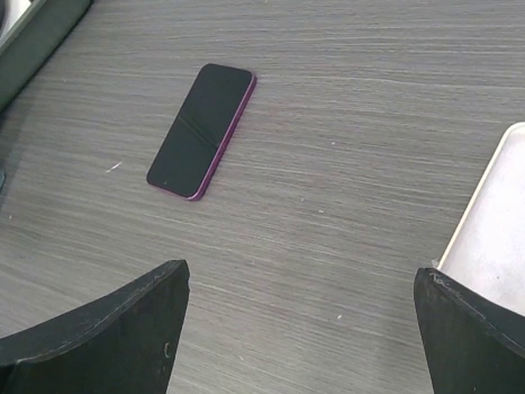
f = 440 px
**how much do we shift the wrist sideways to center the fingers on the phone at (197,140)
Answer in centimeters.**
Seen from the wrist camera, the phone at (197,140) is offset from the fingertips by 10.9 centimeters to the left.

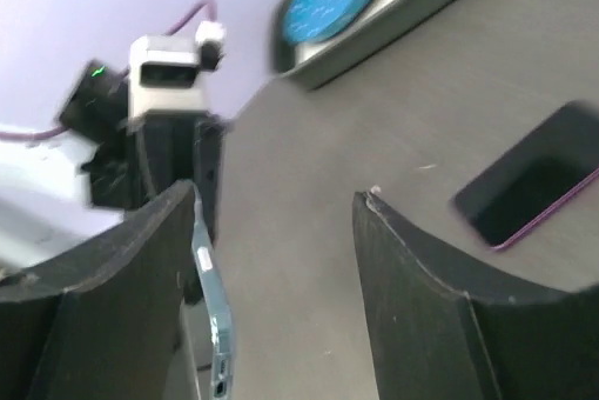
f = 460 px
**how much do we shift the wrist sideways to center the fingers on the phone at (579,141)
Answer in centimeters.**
Seen from the wrist camera, the phone at (579,141) is offset from the fingertips by 25.3 centimeters to the right.

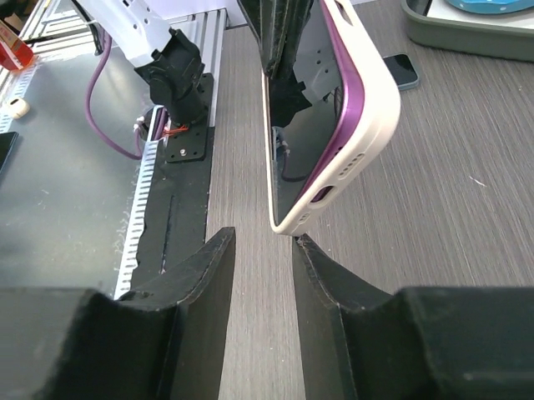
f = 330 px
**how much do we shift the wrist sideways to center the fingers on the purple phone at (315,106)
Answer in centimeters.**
Seen from the wrist camera, the purple phone at (315,106) is offset from the fingertips by 2.2 centimeters to the right.

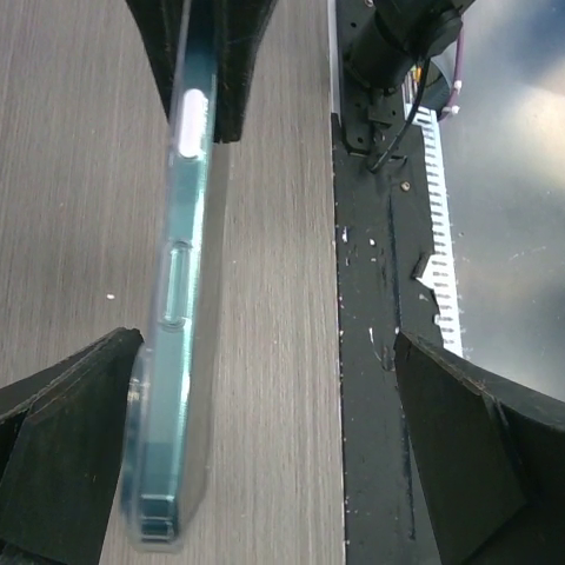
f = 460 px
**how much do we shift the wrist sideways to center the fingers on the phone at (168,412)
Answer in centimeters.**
Seen from the wrist camera, the phone at (168,412) is offset from the fingertips by 2.0 centimeters to the left.

